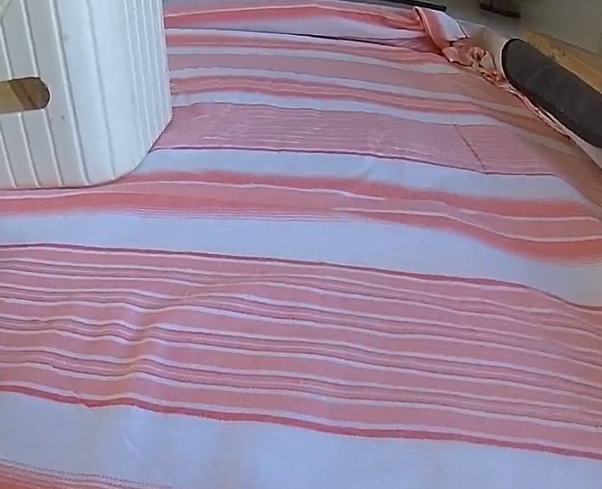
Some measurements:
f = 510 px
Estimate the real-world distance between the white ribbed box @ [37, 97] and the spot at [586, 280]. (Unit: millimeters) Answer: 278
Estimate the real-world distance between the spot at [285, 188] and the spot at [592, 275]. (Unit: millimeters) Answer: 157
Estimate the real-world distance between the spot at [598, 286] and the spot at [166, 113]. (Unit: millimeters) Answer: 270
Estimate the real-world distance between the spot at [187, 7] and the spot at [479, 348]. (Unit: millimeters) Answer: 585
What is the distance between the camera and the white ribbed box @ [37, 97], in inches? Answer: 9.2
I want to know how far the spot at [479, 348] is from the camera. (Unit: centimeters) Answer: 17.5
